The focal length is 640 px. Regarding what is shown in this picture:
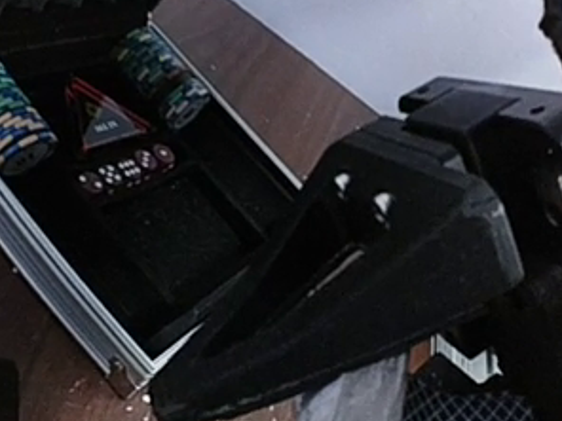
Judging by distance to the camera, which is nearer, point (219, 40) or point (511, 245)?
point (511, 245)

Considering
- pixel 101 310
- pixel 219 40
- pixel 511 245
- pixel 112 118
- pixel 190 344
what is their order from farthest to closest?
pixel 219 40, pixel 112 118, pixel 101 310, pixel 190 344, pixel 511 245

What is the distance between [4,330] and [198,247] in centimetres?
13.8

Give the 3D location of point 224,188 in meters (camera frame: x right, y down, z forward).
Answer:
(-0.037, -0.014, 0.418)

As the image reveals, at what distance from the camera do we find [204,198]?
415 millimetres

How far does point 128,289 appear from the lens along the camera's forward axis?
0.325 meters

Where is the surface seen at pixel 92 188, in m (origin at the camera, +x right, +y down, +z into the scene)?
(-0.103, -0.011, 0.339)

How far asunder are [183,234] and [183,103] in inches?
3.56

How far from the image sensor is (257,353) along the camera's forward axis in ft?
0.403

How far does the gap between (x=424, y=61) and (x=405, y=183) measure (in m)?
0.618

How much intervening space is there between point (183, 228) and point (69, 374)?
0.129 m

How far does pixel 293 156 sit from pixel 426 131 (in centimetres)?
39.2

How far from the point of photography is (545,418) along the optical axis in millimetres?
131

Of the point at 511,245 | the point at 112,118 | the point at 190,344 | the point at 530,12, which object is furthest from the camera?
the point at 530,12

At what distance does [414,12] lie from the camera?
679mm

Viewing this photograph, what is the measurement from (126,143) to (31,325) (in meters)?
0.147

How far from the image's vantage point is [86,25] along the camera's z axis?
0.400m

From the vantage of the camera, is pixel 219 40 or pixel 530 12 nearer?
pixel 219 40

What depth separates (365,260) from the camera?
0.119 metres

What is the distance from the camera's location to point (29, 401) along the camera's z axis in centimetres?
26.1

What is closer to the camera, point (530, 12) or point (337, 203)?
point (337, 203)

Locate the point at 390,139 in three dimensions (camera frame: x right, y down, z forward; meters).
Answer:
(0.026, -0.017, 0.148)

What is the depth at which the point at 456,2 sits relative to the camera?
661 mm
